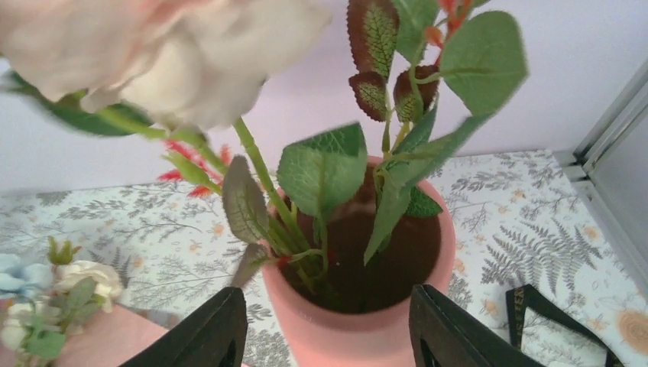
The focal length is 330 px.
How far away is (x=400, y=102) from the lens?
13.2cm

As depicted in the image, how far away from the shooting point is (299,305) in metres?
0.128

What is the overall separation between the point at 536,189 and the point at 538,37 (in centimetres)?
21.1

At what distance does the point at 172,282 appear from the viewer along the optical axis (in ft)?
1.410

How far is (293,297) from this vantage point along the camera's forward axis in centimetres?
13.0

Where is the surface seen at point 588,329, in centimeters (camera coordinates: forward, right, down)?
(35.4, 28.6, 15.5)

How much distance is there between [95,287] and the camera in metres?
0.393

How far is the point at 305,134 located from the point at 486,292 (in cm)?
31.0

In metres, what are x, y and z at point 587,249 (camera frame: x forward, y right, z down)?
(0.411, 0.331, 0.080)

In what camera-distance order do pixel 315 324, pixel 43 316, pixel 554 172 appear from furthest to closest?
pixel 554 172
pixel 43 316
pixel 315 324

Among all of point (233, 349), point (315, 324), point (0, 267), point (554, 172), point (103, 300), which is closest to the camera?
point (233, 349)

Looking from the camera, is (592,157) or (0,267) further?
(592,157)

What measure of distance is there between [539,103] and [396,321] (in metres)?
0.451

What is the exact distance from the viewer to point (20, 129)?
1.439 ft

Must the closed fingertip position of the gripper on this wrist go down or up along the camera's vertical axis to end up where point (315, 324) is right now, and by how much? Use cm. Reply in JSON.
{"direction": "down", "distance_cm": 1.9}

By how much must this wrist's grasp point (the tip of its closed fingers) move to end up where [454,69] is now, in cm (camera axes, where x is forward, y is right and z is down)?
(1.1, 4.0, -7.2)

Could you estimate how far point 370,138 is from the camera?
481mm

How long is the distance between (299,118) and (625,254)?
44.8 centimetres

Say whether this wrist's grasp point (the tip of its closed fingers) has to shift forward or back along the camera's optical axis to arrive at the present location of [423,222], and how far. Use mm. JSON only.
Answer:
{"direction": "forward", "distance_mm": 56}

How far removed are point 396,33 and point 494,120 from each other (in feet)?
1.353

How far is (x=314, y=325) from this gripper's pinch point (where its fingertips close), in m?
0.035

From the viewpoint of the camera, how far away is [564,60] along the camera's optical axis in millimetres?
392

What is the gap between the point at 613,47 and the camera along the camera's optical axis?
1.252ft

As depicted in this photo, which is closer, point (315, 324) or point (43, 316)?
point (315, 324)

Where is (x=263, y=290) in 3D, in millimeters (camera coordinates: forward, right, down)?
(414, -79, 132)

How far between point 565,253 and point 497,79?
1.398 feet

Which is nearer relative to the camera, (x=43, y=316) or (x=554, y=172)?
(x=43, y=316)
